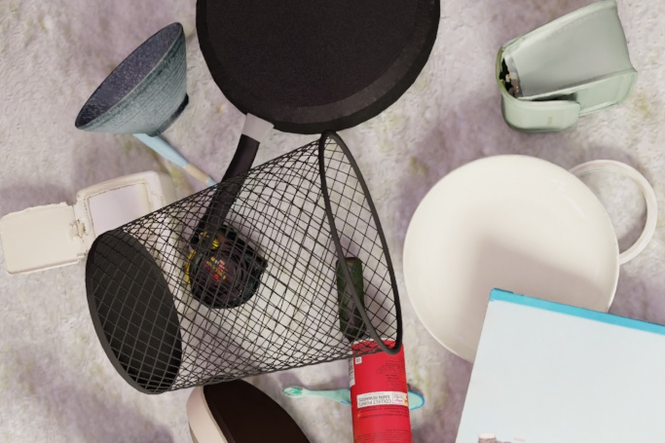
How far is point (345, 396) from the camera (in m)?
0.81
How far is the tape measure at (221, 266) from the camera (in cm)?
84.0
